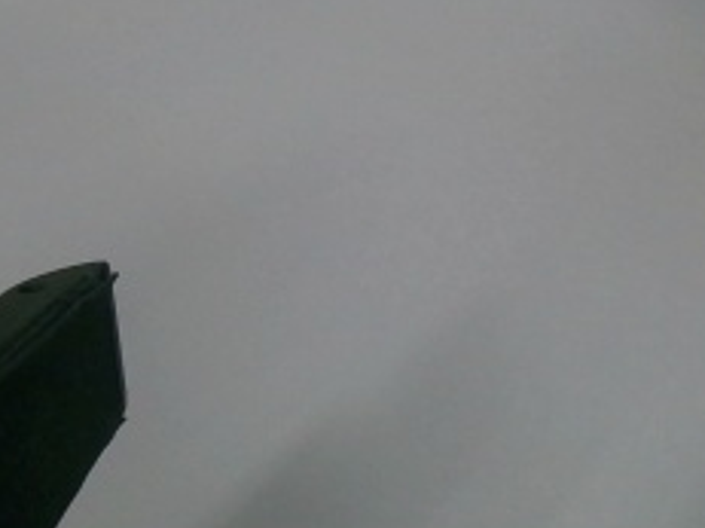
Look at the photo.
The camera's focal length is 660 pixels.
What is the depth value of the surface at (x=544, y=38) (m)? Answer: 0.259 metres
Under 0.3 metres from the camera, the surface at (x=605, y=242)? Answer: yes
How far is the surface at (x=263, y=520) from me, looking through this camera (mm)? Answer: 133 millimetres
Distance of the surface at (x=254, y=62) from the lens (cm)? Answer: 23.2 centimetres
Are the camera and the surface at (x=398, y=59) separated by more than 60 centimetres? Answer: no
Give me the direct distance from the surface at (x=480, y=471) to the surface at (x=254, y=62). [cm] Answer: 15.8 centimetres
